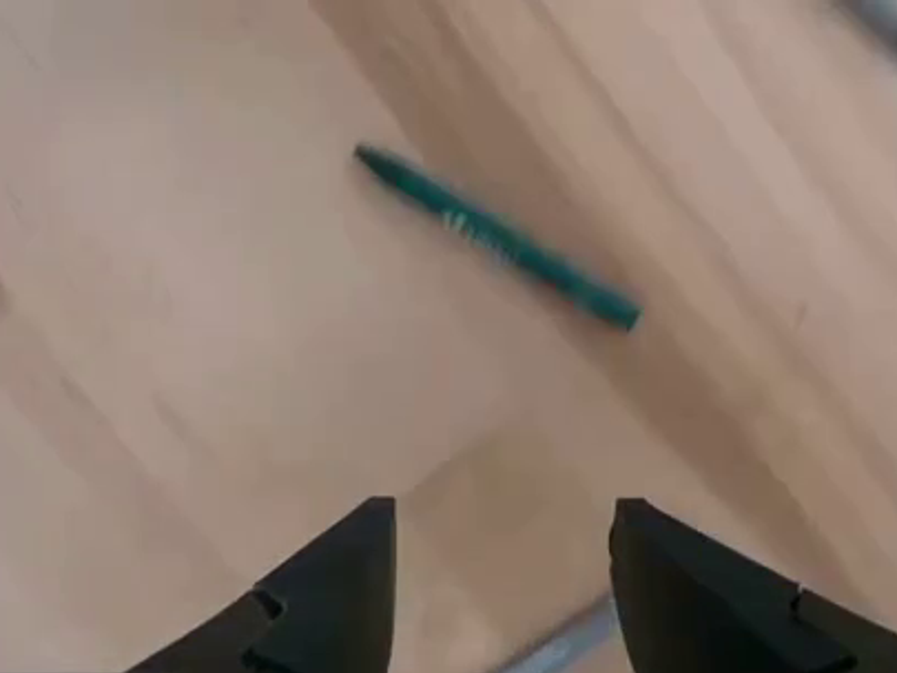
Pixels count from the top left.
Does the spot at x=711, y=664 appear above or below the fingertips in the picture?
Below
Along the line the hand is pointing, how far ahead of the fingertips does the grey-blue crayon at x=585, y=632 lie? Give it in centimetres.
7.2 centimetres
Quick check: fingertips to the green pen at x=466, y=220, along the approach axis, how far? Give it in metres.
0.102 metres
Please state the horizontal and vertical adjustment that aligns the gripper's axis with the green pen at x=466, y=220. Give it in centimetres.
Left: 0.5 centimetres, up: 3.3 centimetres
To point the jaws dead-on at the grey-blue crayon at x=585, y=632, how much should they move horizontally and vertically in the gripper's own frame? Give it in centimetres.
Right: 3.0 centimetres, down: 7.7 centimetres
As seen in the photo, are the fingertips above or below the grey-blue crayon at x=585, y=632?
Above
